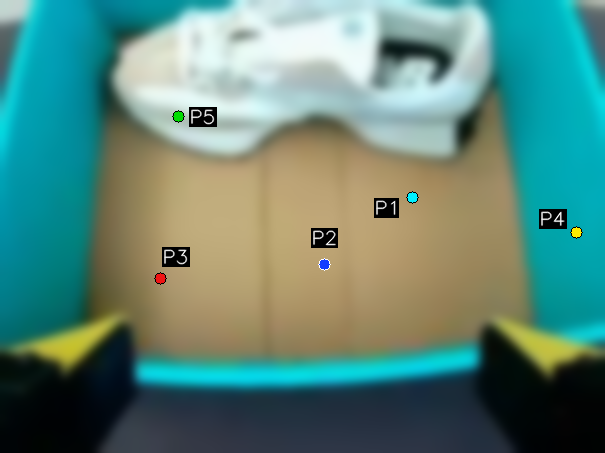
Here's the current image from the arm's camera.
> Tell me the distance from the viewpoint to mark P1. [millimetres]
380 millimeters.
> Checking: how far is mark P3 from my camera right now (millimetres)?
367 millimeters.
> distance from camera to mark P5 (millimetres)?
343 millimeters.
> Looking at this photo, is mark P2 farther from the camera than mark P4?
Yes.
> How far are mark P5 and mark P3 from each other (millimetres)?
125 millimeters.
